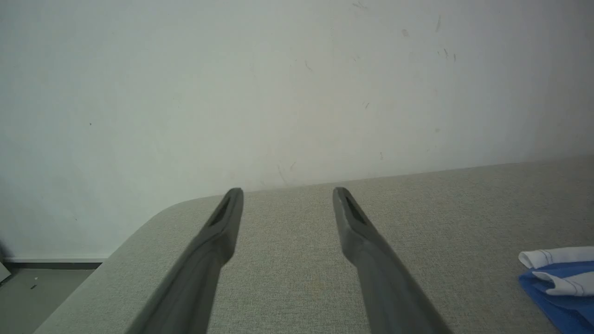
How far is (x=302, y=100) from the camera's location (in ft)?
1.676

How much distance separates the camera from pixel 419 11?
1.354 feet

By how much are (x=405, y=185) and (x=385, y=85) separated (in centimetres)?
22.3

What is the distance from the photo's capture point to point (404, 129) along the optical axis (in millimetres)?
518

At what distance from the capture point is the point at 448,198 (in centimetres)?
32.3

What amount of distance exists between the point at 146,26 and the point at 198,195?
0.442 m

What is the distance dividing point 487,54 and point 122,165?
3.084 ft

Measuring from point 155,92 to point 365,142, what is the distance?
0.522m

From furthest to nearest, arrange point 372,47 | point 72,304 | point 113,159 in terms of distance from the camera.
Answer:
point 113,159
point 372,47
point 72,304

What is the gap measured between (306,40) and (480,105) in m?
0.396

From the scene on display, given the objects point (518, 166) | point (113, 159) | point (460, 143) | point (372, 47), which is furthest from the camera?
point (113, 159)

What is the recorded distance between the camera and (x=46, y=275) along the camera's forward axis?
91.4 cm

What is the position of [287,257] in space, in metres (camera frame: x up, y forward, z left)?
(-0.123, 0.291, 0.011)

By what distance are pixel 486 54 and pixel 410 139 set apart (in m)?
0.219

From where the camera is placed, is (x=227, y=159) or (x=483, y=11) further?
(x=227, y=159)

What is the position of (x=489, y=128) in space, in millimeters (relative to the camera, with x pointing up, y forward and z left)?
(74, 496, -436)

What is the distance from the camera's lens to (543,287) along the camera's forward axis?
174 mm

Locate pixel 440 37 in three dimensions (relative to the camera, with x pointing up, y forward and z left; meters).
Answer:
(0.241, 0.428, -0.281)

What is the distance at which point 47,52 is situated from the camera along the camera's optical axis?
1.730 ft

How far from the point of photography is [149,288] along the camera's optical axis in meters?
0.286

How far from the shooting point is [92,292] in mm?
306

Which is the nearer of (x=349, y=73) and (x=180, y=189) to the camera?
(x=349, y=73)

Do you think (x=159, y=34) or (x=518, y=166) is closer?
(x=518, y=166)
